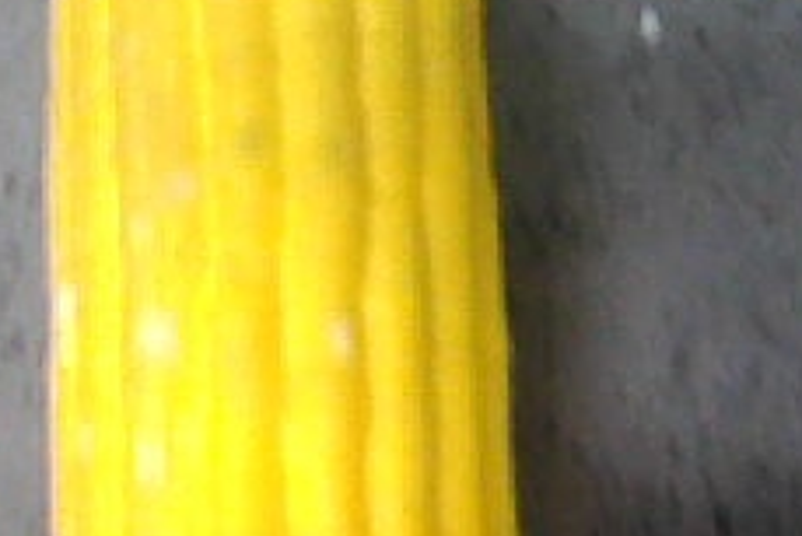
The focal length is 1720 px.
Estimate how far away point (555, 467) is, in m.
0.22
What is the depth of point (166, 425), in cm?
17.3
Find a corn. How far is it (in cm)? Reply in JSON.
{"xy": [281, 352], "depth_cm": 17.3}
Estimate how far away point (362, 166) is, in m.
0.18
